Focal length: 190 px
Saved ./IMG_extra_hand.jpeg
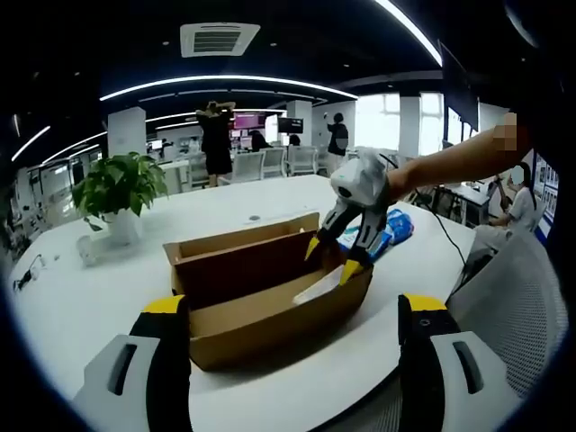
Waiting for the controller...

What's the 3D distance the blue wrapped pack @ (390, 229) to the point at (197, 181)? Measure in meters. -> 3.2 metres
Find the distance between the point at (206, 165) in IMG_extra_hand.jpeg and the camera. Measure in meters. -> 2.6 metres
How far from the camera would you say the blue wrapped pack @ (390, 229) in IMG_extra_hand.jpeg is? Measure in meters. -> 0.5 metres
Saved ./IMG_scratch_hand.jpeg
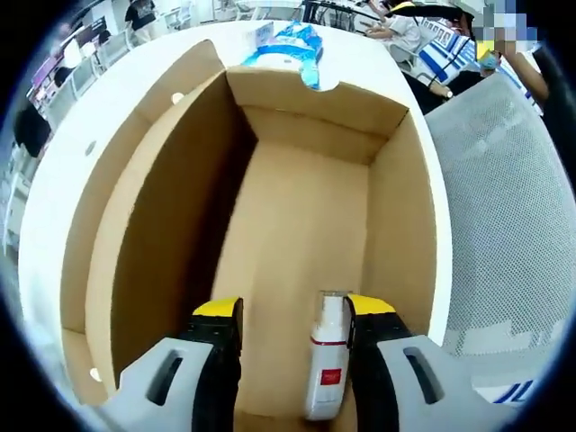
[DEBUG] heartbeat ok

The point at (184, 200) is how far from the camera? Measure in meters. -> 0.1 metres
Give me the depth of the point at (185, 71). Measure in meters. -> 0.1 metres
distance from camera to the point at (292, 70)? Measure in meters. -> 0.1 metres
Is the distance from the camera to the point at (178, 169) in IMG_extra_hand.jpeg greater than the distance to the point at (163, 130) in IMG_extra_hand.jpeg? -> no
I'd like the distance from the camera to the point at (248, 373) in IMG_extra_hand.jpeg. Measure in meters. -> 0.2 metres
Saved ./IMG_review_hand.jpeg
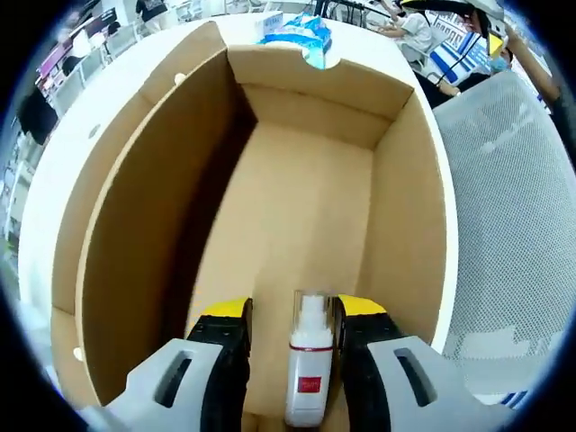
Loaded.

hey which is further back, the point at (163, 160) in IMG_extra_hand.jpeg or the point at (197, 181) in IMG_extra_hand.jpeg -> the point at (163, 160) in IMG_extra_hand.jpeg
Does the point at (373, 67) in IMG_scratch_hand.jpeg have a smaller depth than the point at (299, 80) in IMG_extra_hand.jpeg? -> yes
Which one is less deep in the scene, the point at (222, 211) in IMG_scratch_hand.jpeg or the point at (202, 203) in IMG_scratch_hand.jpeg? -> the point at (202, 203) in IMG_scratch_hand.jpeg
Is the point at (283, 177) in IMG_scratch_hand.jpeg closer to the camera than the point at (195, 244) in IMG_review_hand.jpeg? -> no
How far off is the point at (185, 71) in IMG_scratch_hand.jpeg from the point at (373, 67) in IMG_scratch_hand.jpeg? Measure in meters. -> 0.4 metres
